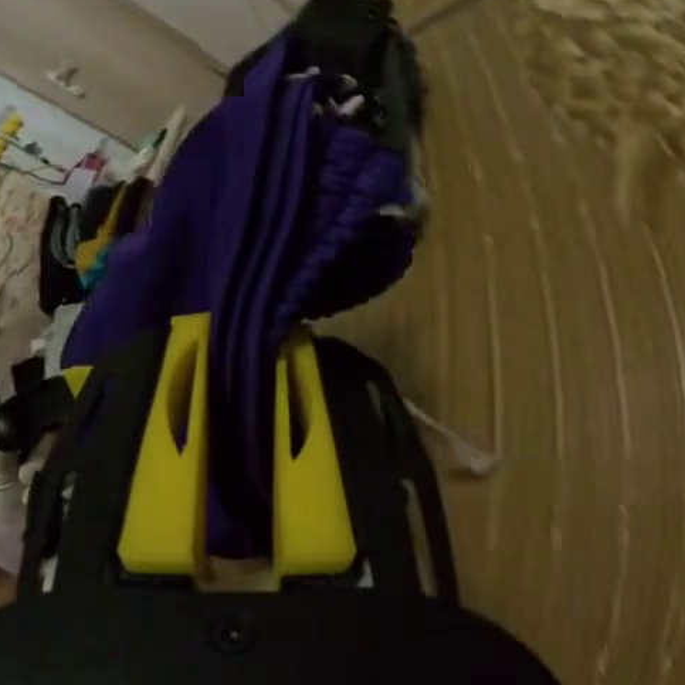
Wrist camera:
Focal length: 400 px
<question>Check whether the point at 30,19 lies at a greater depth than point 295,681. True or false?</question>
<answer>True</answer>
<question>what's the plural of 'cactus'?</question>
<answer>The plural of 'cactus' is 'cacti' or 'cactuses'.</answer>
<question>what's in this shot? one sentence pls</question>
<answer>A black gripper with yellow fingers is holding a bunched-up purple cloth item above a wood-look surface, with a pile of colorful clutter off to the left.</answer>
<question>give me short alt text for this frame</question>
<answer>Yellow-fingered gripper holding purple fabric over a brown wood-look surface.</answer>
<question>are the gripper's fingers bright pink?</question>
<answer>No, the fingers are yellow.</answer>
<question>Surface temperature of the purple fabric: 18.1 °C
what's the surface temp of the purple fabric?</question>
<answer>The purple fabric's surface temperature is 18.1 °C.</answer>
